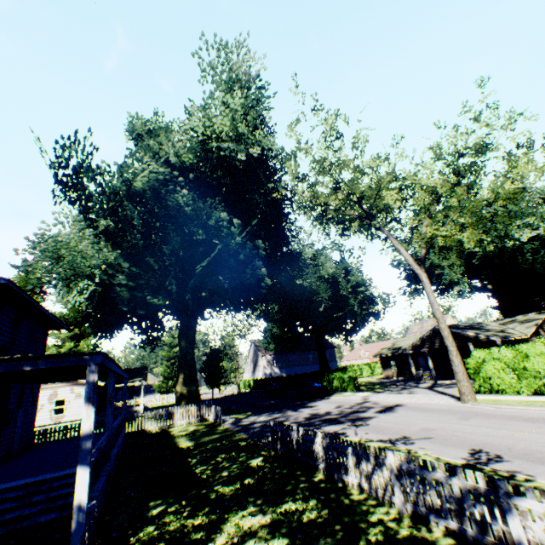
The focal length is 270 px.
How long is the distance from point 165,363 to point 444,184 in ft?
199

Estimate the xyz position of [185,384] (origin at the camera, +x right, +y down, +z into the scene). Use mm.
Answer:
(-8368, 10736, 26125)

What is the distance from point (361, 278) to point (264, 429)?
38.5 meters

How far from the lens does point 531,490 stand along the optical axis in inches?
169

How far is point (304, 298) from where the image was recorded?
44594mm

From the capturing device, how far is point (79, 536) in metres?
5.75

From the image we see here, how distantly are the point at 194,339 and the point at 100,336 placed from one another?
34.4ft

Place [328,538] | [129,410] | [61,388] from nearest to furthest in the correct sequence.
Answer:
[328,538] → [61,388] → [129,410]

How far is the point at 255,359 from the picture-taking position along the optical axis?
219ft

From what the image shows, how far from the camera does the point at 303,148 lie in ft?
62.7

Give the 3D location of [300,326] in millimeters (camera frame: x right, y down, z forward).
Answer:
(5408, 10567, 53250)

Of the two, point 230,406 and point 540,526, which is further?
point 230,406

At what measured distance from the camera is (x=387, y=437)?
12492 millimetres

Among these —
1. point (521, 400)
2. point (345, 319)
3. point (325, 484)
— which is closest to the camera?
point (325, 484)

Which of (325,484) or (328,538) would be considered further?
(325,484)

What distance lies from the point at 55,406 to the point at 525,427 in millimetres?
39285

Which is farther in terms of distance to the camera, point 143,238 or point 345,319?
point 345,319

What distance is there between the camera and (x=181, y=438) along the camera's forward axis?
18453 mm

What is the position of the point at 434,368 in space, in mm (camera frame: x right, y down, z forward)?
(21041, 12426, 35344)

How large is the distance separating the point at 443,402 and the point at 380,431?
7981 mm

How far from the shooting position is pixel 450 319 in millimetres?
70375

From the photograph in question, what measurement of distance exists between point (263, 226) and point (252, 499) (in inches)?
1177

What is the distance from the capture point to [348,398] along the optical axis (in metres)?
26.2
